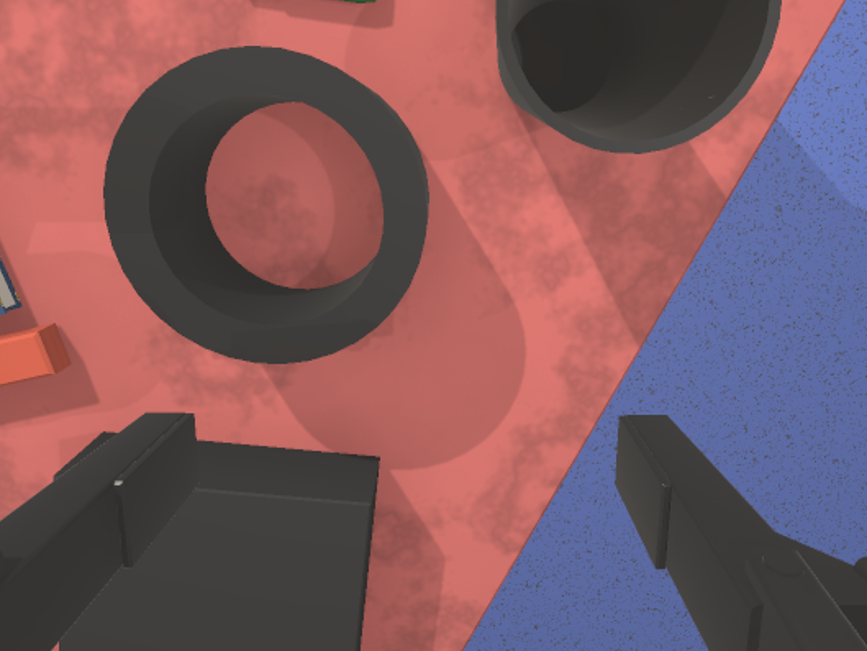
- L/R offset to the cup from the tips (inches)?
- 2.8 inches to the right
- Does the block at <0, 361> lie left or right of the jaws?
- left
- How much do the fingers need to go left or right to get in line with the box at <243, 566> (inches)?
- 3.0 inches to the left
- Determine if the end effector, advanced 2 inches along its pointing direction, would still be short of the cup. (yes/no)
- yes
- Looking at this frame, how far are the fingertips from the roll of tape at <187, 241> (inches)?
- 5.4 inches
- Determine the left-right offset of the surface at <25, 266> from the fingertips. Answer in inches.
- 6.6 inches to the left
- Give the along-axis distance from the fingertip plane to the box at <243, 566>. Answer in inches.
- 3.8 inches
